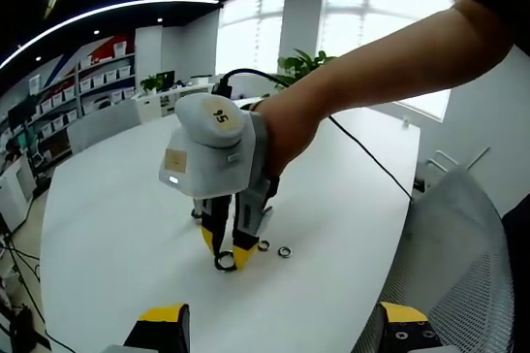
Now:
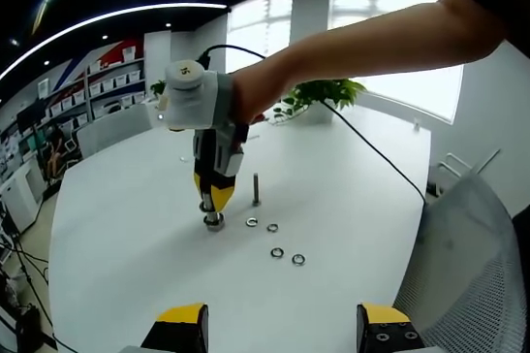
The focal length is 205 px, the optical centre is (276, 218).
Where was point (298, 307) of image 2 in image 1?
[285, 302]
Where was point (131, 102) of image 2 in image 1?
[121, 97]
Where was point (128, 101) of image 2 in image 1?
[118, 96]
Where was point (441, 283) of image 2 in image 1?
[427, 279]
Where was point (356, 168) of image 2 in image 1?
[343, 165]
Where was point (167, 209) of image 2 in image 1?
[155, 206]
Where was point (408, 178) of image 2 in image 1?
[394, 178]
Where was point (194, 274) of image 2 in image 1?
[182, 270]
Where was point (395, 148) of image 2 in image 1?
[383, 146]
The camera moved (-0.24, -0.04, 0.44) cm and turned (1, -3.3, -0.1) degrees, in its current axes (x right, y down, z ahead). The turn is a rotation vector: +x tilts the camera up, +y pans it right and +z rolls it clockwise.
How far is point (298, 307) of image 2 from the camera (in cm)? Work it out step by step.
In image 1: (285, 302)
Lens distortion: too large to triangulate
Depth ≈ 21.9 cm
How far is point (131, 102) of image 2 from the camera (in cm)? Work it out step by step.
In image 1: (121, 97)
Lens distortion: too large to triangulate
Depth ≈ 239.6 cm
